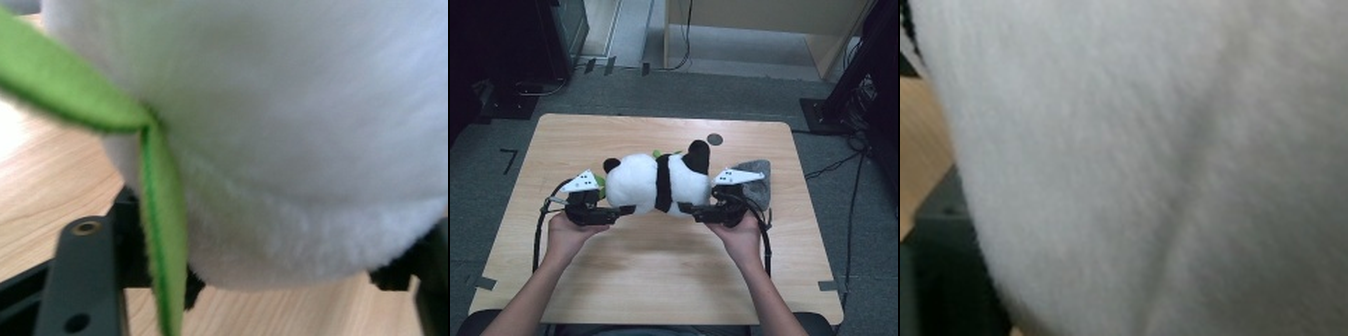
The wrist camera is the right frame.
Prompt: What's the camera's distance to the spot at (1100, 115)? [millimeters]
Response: Roughly 51mm.

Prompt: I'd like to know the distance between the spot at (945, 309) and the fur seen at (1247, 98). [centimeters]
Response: Roughly 5.4cm.

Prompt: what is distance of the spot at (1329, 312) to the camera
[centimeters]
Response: Roughly 5.5cm.

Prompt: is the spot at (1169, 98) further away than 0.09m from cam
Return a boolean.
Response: False

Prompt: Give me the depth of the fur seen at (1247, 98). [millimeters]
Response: Roughly 44mm.

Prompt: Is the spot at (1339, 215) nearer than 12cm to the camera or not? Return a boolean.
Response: True

